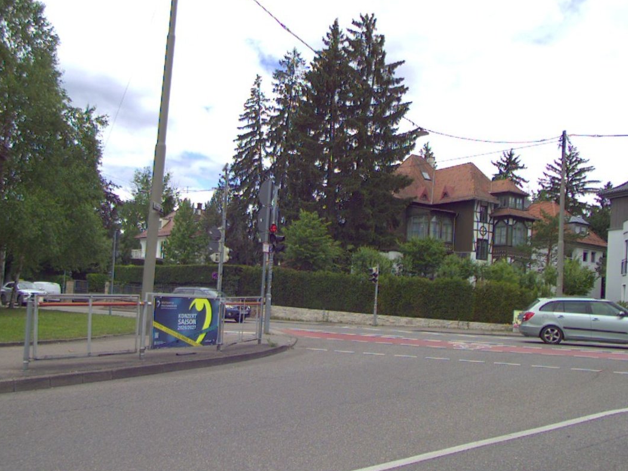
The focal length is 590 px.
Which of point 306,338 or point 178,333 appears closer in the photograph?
point 178,333

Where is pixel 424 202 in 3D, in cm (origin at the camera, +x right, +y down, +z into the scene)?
(1064, -304, 5994)

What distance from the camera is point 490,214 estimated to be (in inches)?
2415

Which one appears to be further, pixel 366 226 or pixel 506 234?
pixel 506 234

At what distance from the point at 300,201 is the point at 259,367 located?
3634 centimetres

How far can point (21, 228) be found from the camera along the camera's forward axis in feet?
59.7

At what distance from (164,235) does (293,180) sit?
18897 mm

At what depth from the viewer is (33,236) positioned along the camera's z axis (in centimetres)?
1942

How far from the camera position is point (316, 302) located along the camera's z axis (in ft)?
120

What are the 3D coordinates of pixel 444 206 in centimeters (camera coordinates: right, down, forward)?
(1288, -273, 6133)

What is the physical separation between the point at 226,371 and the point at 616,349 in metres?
10.9

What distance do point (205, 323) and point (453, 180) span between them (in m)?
55.2

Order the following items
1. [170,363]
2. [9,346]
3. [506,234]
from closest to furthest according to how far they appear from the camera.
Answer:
1. [170,363]
2. [9,346]
3. [506,234]

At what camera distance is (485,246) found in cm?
6095

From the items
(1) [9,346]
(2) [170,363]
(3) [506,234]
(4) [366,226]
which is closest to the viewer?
(2) [170,363]

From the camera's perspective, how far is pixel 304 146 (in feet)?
154

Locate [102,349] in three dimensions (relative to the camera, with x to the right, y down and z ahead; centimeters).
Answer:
(-408, 211, 1085)

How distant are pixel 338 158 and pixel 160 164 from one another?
33.4 metres

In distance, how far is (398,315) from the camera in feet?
113

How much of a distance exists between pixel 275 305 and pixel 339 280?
438 cm

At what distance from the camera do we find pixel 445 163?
67.5 m

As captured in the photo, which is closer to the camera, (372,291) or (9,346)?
(9,346)

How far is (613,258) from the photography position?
48.9 metres
